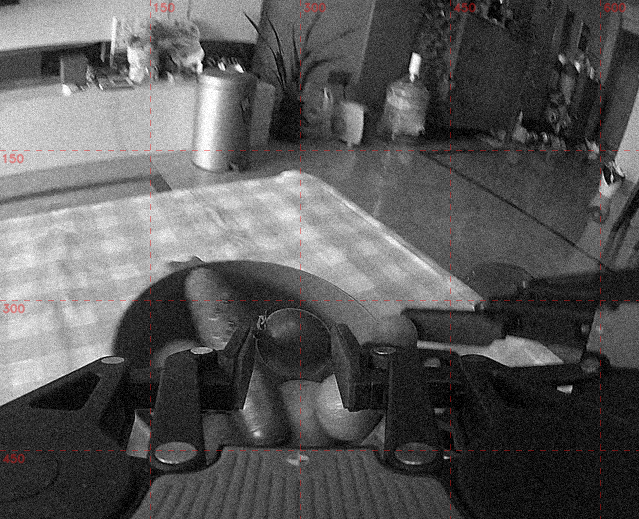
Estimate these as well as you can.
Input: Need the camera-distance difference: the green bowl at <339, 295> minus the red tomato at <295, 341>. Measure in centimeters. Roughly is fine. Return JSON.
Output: {"estimate_cm": 18}
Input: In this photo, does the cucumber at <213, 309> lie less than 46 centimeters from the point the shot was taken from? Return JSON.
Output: {"estimate": true}
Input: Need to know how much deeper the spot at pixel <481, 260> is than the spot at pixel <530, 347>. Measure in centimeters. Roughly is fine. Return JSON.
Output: {"estimate_cm": 102}
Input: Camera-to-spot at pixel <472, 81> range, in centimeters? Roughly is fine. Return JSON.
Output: {"estimate_cm": 263}
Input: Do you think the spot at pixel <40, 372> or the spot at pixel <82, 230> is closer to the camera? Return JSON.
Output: {"estimate": "spot at pixel <40, 372>"}
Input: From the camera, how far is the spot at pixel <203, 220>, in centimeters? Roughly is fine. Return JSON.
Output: {"estimate_cm": 53}
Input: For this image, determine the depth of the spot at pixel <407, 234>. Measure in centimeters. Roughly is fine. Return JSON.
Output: {"estimate_cm": 151}
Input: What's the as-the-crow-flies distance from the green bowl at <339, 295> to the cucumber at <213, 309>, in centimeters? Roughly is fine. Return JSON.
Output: {"estimate_cm": 11}
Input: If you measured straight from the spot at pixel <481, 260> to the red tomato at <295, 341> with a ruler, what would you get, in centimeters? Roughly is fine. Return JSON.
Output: {"estimate_cm": 144}
